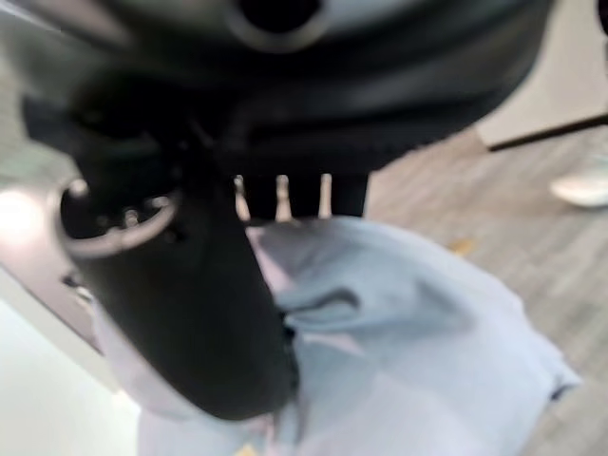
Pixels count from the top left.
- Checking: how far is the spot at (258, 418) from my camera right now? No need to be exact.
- 3 inches
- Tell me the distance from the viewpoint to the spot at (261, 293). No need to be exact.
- 3 inches
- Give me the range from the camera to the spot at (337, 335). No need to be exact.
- 3 inches
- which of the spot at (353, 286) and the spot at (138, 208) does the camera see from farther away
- the spot at (353, 286)
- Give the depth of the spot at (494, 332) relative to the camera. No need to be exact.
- 3 inches
